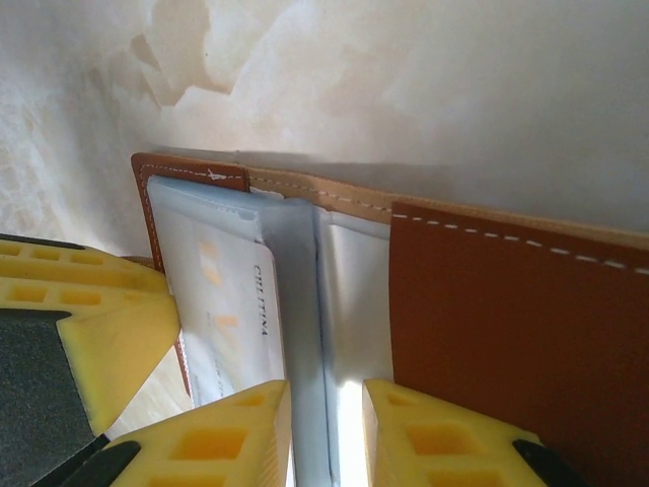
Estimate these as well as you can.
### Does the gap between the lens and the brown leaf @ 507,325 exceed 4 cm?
yep

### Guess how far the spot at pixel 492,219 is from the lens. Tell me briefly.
The depth is 6.1 cm.

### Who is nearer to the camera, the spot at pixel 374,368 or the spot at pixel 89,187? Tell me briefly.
Closer: the spot at pixel 374,368

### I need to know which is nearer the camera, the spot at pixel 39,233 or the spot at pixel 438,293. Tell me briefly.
Pretty sure it's the spot at pixel 438,293.

